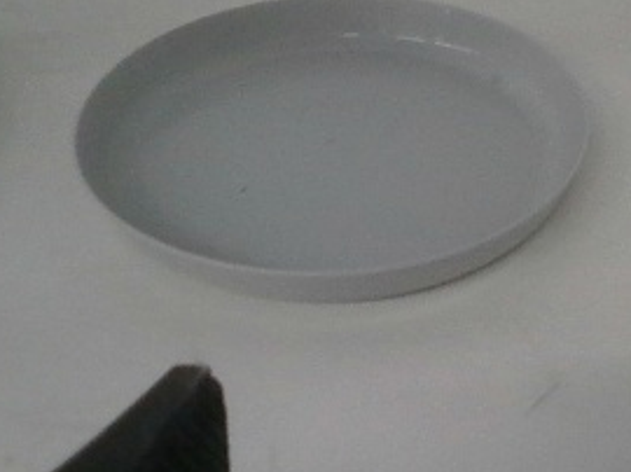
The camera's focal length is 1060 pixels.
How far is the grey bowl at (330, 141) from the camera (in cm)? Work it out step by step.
True size ~ 18.3 cm
Opposite edges: (75, 149), (587, 149)
Apparent size = 587 - 75 = 512 px
Depth = focal length * true size / apparent size = 1060 * 18.3 / 512 = 37.9 cm
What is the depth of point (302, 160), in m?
0.399
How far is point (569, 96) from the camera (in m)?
0.410
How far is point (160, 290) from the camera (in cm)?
34.5
